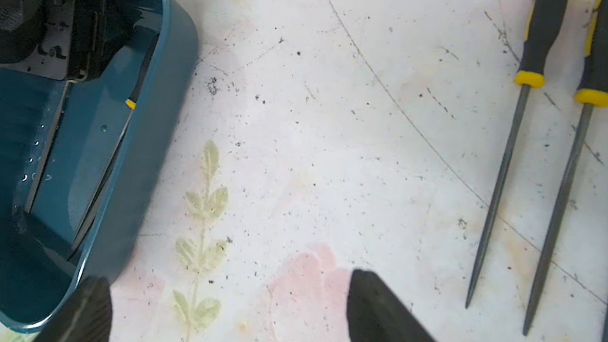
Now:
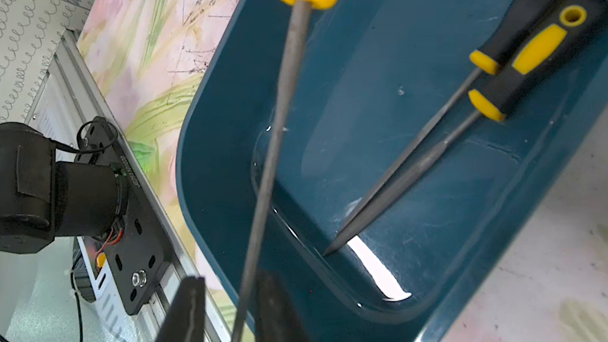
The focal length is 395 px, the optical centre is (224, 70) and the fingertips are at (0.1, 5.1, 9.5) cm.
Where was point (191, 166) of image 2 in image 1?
out of view
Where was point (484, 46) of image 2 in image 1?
[131, 96]
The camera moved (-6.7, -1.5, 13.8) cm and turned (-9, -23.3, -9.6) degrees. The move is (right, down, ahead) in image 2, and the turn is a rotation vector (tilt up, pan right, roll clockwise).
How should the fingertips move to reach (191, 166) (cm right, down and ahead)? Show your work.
In image 1: out of view, so can't triangulate
Depth by eye: about 24.8 cm
Right of the camera: about -2.1 cm
Down from the camera: about 5.6 cm
From the fingertips = (right, down, depth) - fingertips = (-2.1, 5.6, 24.8) - (0.1, 5.1, 9.5) = (-2.2, 0.5, 15.3) cm
Would closing now pinch that exact spot? no
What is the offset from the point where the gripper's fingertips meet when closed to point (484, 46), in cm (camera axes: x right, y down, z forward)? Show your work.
In image 1: (131, 96)
Lens distortion: small
Corrected for the turn = (131, 96) rotated by (9, 23.3, 9.6) degrees = (296, 31)
Disparity in x = 296 - 484 = -188 px
Pixels from centre = 296 - 224 = 72 px
Depth = (focal length * move right - pixels from centre * move ahead) / disparity = (395 * (-6.7) - 72 * 13.8) / (-188) = (-2646.5 - 993.6) / (-188) = -3640.1 / (-188) = 19.4 cm
Right of the camera = (x - centre x) * depth / focal length = (484 - 224) * 19.4 / 395 = 12.8 cm
Down from the camera = (y - centre y) * depth / focal length = (46 - 70) * 19.4 / 395 = -1.2 cm
From the fingertips = (right, down, depth) - fingertips = (12.8, -1.2, 19.4) - (0.1, 5.1, 9.5) = (12.7, -6.3, 9.9) cm
Would closing now pinch that exact spot? no
